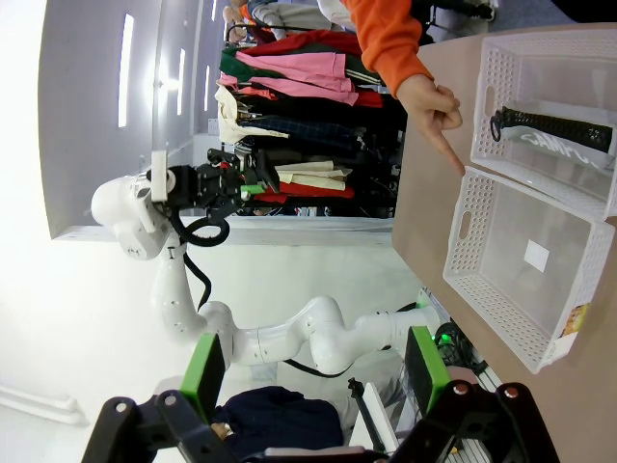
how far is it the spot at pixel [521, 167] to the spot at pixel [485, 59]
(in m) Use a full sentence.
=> The actual distance between the spot at pixel [521, 167] and the spot at pixel [485, 59] is close to 0.182 meters.
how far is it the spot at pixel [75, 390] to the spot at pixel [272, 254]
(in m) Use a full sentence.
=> The actual distance between the spot at pixel [75, 390] and the spot at pixel [272, 254] is close to 1.925 meters.
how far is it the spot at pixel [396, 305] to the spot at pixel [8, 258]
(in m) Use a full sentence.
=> The actual distance between the spot at pixel [396, 305] and the spot at pixel [8, 258] is close to 2.645 meters.
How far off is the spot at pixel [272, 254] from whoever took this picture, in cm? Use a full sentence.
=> Seen from the camera, the spot at pixel [272, 254] lies at a depth of 195.5 centimeters.
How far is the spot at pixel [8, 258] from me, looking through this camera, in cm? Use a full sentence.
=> In camera coordinates, the spot at pixel [8, 258] has a depth of 171.5 centimeters.
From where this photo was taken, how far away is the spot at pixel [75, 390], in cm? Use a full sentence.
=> The distance between the lens and the spot at pixel [75, 390] is 208.2 centimeters.
